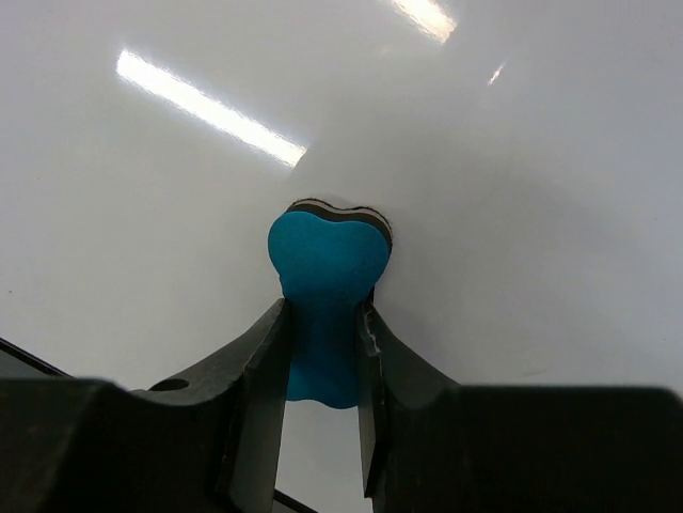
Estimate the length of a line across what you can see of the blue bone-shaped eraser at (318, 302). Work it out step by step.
Actual size ≈ 7.0 cm
Endpoints: (301, 400), (336, 208)
Size in pixels = √((336 - 301)² + (400 - 208)²) = 195 px
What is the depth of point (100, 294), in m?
0.176
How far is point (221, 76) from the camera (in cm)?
14.0
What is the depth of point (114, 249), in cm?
16.8
